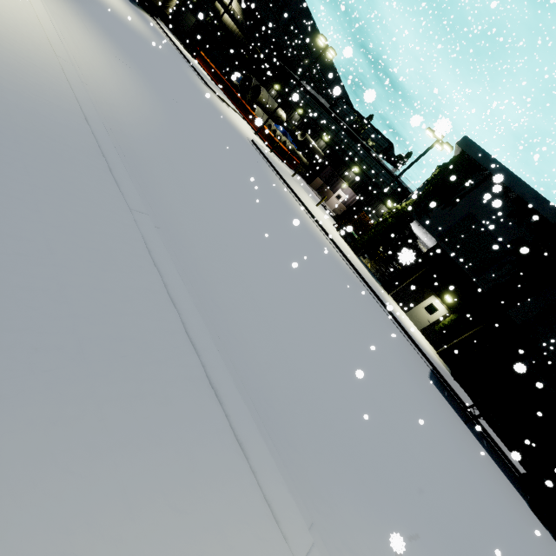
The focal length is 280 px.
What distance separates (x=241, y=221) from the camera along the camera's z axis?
8867 millimetres

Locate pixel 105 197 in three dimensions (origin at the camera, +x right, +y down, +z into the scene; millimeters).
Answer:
(-2622, -1222, 4227)

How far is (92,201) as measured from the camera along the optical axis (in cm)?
397

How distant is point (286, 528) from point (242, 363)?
2.12 m

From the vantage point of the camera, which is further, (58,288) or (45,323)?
(58,288)

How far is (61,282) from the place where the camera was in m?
2.83

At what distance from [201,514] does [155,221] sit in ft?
14.7

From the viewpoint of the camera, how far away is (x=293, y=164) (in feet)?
103

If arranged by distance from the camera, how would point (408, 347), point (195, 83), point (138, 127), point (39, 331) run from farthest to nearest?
point (195, 83), point (408, 347), point (138, 127), point (39, 331)

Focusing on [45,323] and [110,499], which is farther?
[45,323]

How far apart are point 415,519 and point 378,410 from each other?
2201 millimetres

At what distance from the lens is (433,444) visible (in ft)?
27.1

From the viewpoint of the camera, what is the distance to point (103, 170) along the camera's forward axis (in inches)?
183

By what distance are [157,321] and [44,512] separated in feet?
6.30

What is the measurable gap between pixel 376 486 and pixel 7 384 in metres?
5.52

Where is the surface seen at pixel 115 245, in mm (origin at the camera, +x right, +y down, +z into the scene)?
(-2180, -438, 3740)

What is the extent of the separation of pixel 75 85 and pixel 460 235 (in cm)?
2203

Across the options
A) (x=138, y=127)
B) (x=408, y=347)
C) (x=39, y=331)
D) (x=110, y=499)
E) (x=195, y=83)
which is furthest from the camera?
(x=195, y=83)

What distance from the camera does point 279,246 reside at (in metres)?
10.0

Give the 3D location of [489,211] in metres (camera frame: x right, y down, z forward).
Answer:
(14.28, -4.49, 18.77)

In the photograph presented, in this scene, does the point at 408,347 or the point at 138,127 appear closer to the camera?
the point at 138,127

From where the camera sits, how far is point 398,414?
7781 mm

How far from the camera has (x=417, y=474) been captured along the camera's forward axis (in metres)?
6.29
